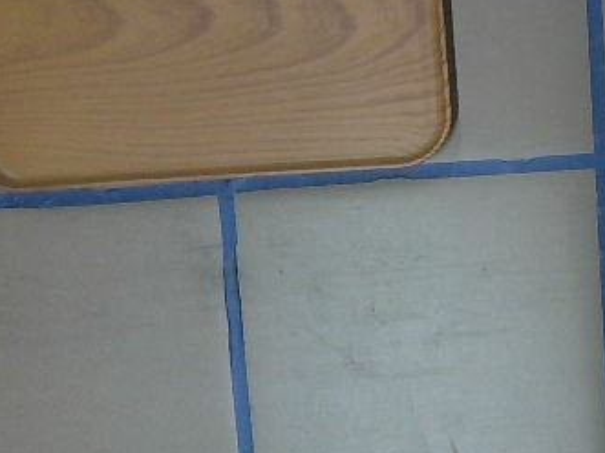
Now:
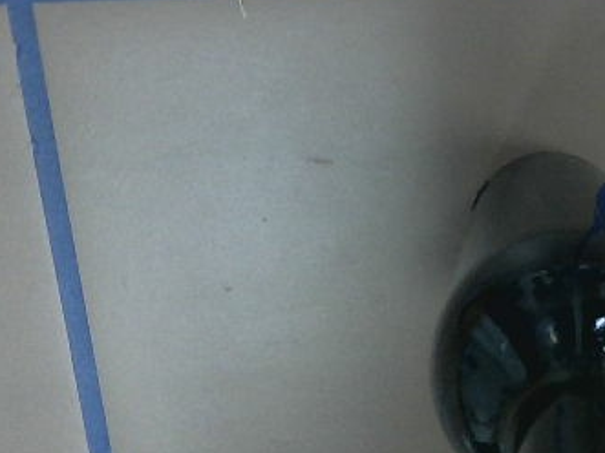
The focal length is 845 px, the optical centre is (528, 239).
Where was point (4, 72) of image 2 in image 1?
[588, 210]
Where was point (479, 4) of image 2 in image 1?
out of view
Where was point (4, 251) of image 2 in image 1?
[572, 326]
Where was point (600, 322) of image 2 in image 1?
out of view
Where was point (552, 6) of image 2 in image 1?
out of view
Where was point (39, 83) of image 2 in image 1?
out of view
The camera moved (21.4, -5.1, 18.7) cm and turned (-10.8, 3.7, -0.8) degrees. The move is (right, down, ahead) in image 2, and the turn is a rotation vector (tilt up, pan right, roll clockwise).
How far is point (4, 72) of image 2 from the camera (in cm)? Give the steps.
In image 1: (588, 210)
Lens distortion: small
With the camera's turn undone = (588, 210) rotated by (10.8, -3.7, 0.8) degrees = (536, 48)
Disparity in x = 536 − 4 = 532 px
Pixels from centre = 536 − 528 = 8 px
Depth = (focal length × move right − pixels from centre × move ahead) / disparity = (845 × 21.4 − 8 × 18.7) / 532 = (18083 − 149.6) / 532 = 17933.4 / 532 = 33.7 cm
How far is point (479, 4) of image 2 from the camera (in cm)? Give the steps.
In image 1: out of view, so can't triangulate
Estimated depth ≈ 33.7 cm
